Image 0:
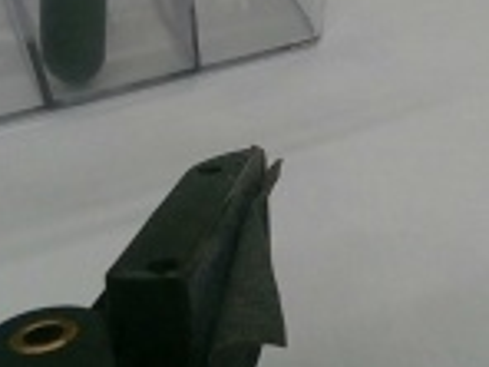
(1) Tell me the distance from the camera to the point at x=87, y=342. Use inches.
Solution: 3
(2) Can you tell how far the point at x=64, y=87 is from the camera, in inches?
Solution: 8
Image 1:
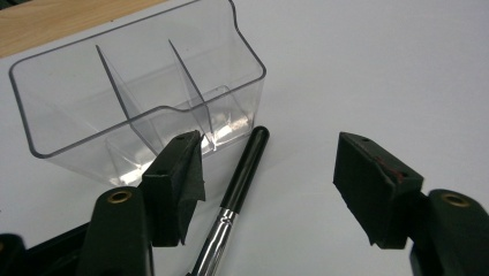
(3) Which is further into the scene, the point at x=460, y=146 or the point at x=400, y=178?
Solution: point at x=460, y=146
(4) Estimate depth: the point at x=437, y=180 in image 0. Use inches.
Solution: 7
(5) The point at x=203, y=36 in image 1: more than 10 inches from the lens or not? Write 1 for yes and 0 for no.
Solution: 0
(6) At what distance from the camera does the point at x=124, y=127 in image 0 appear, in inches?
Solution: 8
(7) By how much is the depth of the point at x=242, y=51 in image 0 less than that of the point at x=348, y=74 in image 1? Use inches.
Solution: 2
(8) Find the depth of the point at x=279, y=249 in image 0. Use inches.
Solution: 7
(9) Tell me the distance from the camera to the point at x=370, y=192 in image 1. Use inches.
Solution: 3
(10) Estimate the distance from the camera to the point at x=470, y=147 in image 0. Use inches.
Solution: 8
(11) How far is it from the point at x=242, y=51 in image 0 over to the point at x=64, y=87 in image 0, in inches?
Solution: 2
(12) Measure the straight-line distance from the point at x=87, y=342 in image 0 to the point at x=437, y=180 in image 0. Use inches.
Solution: 5
